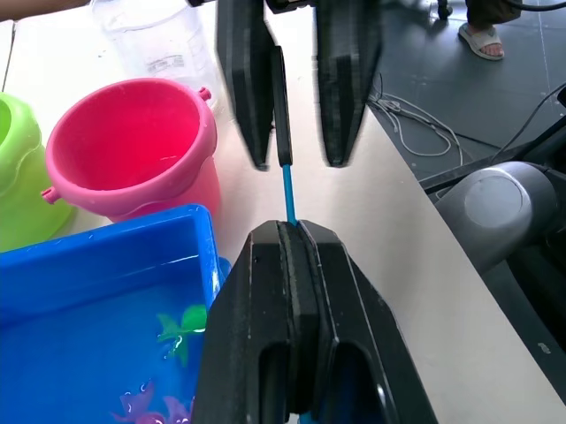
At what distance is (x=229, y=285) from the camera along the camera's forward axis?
0.215 ft

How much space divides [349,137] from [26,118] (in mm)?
269

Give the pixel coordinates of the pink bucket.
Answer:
(137, 140)

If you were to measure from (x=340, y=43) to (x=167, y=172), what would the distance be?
5.71 inches

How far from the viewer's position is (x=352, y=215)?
299 millimetres

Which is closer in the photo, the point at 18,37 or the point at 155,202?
the point at 155,202

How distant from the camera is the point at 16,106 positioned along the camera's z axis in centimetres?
26.5

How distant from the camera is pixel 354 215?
298 millimetres

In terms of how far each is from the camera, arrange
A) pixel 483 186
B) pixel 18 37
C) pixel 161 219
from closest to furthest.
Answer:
1. pixel 161 219
2. pixel 483 186
3. pixel 18 37

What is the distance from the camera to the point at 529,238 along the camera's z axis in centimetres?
36.0

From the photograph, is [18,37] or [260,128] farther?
[18,37]

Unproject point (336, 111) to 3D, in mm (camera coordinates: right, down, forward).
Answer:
(17, -30, 104)

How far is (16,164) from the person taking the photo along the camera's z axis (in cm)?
25.2

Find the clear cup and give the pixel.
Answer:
(149,39)

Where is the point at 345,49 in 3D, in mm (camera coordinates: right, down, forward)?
(19, -47, 102)

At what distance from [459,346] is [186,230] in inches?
7.66

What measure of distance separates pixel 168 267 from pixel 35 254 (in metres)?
0.077

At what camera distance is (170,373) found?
21.4 cm

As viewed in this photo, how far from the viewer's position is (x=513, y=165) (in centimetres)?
38.3
